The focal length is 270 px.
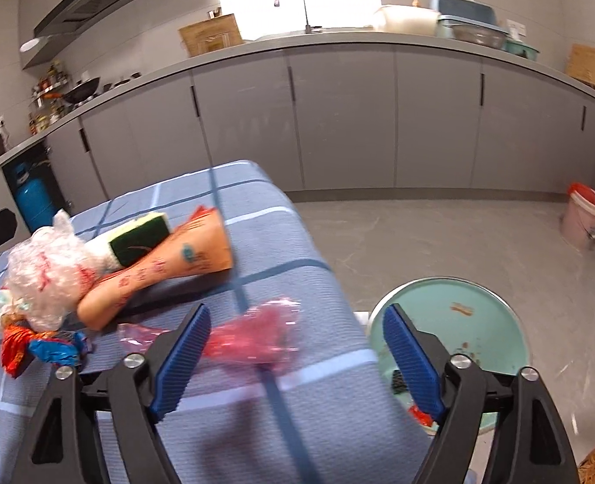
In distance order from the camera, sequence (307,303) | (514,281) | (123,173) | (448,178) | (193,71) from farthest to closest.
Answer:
(123,173) → (448,178) → (193,71) → (514,281) → (307,303)

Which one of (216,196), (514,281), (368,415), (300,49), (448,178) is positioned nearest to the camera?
(368,415)

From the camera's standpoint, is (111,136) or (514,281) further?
(111,136)

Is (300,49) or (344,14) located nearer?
(300,49)

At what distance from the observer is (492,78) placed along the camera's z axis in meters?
0.77

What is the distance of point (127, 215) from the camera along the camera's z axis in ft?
1.22

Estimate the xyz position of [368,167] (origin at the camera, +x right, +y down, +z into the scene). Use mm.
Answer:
(314, -328, 1140)

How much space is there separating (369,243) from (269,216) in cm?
77.6

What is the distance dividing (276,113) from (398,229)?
703 mm

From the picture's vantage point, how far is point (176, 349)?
7.9cm

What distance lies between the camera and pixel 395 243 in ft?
3.29

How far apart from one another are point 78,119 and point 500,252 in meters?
2.23

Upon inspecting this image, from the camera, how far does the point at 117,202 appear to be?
417 millimetres

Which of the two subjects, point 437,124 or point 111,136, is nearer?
point 437,124

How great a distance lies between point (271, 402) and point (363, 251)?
892 millimetres

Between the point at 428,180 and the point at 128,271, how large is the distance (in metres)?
1.24

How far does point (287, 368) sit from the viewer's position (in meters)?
0.16

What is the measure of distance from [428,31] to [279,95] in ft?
2.29

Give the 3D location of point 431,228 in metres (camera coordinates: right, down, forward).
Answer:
(0.567, -0.055, 1.043)

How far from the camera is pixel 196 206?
0.36 m

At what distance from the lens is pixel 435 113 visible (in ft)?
3.07

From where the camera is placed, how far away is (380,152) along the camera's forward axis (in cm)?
108.7

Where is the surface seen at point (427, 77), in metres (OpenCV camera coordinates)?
(0.524, -0.657, 0.847)
